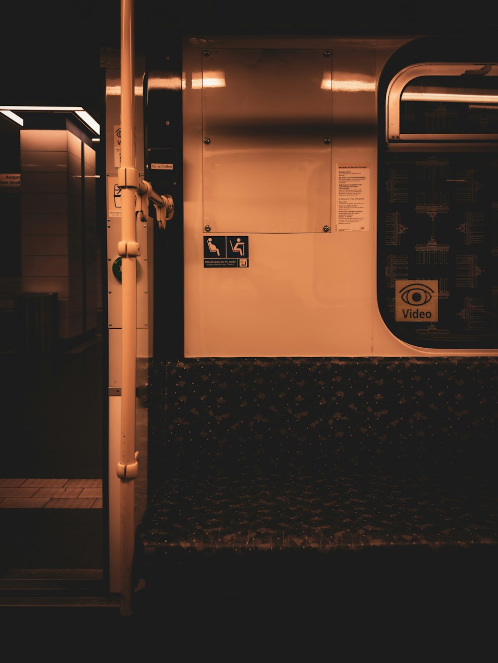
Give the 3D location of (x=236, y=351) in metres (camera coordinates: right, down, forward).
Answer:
(-0.06, 0.09, 2.26)

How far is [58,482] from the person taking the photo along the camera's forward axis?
3.52 m

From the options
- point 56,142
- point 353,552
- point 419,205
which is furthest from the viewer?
point 56,142

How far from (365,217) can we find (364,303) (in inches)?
15.1

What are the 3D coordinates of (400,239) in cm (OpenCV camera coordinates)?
(69, -42, 226)

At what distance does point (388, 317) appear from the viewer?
2262 mm

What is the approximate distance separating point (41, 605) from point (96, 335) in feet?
30.7

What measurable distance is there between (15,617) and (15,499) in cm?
138

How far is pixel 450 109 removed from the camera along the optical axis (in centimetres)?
220

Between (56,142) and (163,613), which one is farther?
(56,142)

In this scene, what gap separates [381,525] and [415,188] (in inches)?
56.9

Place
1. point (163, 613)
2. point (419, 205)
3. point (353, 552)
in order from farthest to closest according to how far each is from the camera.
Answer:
point (419, 205), point (163, 613), point (353, 552)

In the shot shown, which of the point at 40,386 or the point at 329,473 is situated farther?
the point at 40,386

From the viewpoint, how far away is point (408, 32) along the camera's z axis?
2.13 m

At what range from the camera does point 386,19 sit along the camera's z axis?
2.03m

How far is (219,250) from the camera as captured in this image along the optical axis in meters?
2.22

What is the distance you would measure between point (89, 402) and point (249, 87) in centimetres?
416

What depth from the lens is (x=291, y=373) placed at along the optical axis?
7.04 feet

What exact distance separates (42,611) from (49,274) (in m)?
7.87

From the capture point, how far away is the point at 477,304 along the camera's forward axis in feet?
7.57

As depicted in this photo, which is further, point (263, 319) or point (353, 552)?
point (263, 319)

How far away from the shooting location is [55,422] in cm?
479

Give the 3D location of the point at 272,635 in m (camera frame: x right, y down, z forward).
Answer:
(0.09, 1.14, 1.85)
